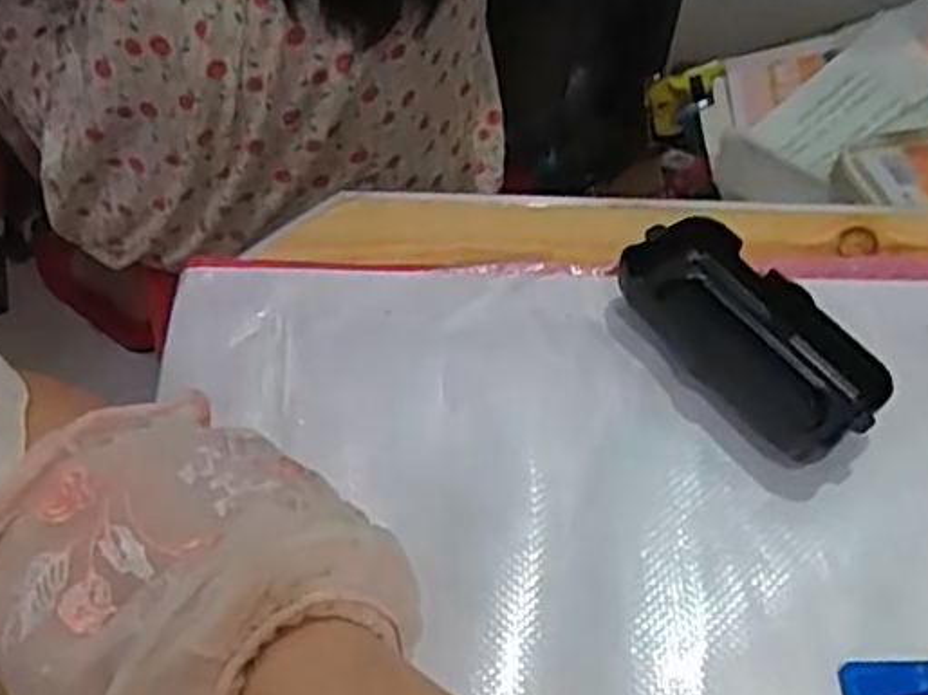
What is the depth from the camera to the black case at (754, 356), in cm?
40.7
